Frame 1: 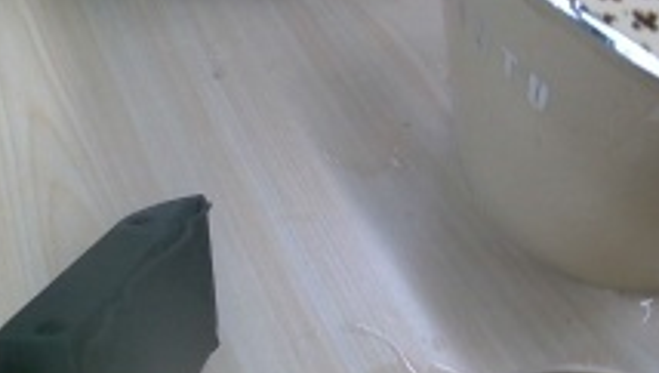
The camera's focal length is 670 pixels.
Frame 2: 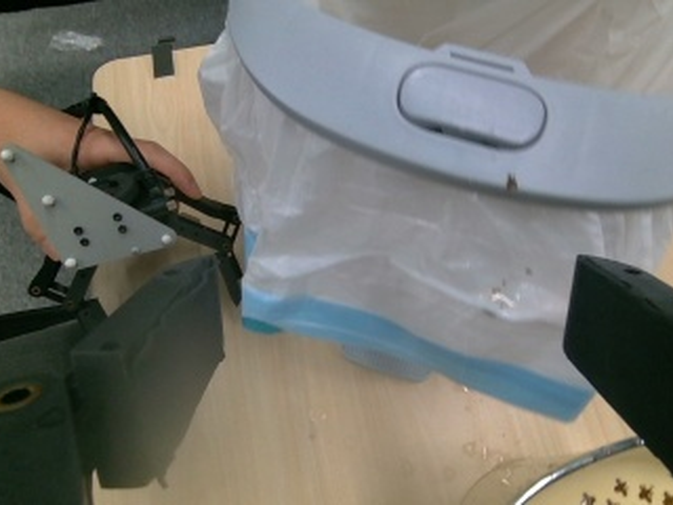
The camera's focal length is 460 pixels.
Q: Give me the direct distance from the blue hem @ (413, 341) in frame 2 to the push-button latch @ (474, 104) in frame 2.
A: 94 mm.
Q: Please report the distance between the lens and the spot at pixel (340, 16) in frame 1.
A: 313 mm.
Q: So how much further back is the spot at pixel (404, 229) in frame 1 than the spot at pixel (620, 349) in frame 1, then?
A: 35 mm.
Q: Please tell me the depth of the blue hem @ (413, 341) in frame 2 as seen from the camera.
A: 179 mm.
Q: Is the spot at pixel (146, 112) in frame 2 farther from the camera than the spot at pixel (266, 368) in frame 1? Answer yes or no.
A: Yes.
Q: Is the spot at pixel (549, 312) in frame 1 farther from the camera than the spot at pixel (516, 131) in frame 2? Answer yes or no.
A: Yes.
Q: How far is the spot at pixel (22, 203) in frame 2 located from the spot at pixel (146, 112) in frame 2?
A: 208 mm.
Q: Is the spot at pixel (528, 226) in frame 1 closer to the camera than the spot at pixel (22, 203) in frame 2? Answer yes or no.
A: Yes.
